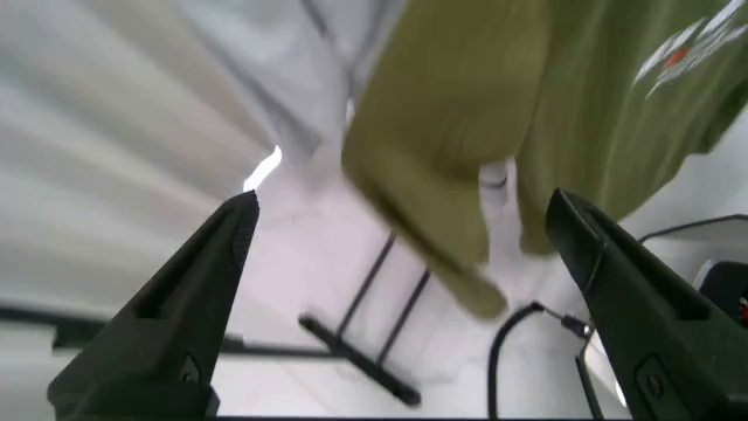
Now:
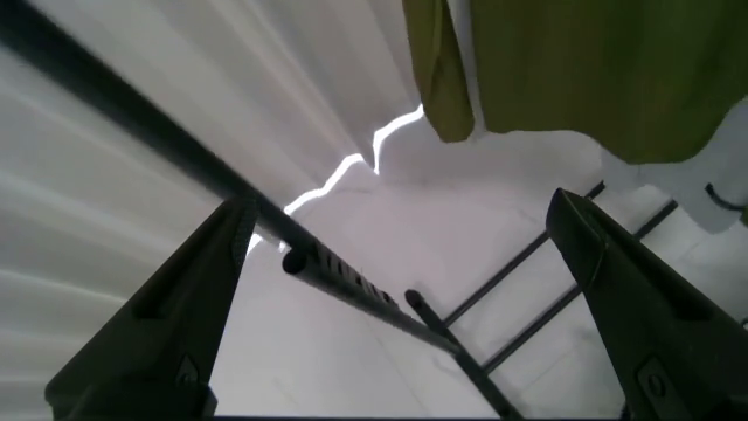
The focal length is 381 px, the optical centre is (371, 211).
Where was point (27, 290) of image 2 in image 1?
out of view
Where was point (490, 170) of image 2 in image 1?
[343, 187]
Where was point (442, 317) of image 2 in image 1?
[334, 330]
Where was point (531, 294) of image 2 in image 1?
[398, 283]
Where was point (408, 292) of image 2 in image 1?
[300, 315]
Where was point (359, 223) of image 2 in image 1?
[247, 271]
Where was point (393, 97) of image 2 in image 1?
[243, 149]
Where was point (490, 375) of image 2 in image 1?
[384, 365]
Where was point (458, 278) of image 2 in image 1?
[340, 291]
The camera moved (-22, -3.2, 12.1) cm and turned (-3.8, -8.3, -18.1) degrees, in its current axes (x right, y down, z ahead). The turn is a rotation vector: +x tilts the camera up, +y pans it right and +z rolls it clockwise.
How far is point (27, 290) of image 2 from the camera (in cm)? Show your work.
In image 1: out of view, so can't triangulate
Depth ≈ 89.8 cm
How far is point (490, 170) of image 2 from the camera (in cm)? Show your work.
In image 1: (343, 187)
Lens distortion: small
Corrected for the turn = (343, 187) rotated by (3.8, 8.3, 18.1) degrees = (410, 163)
Disparity in x = 410 − 490 = -80 px
Pixels from centre = 410 − 371 = 39 px
Depth = (focal length × move right − pixels from centre × move ahead) ÷ disparity = (381 × (-22) − 39 × 12.1) ÷ (-80) = (-8382 − 471.9) ÷ (-80) = -8853.9 ÷ (-80) = 110.7 cm
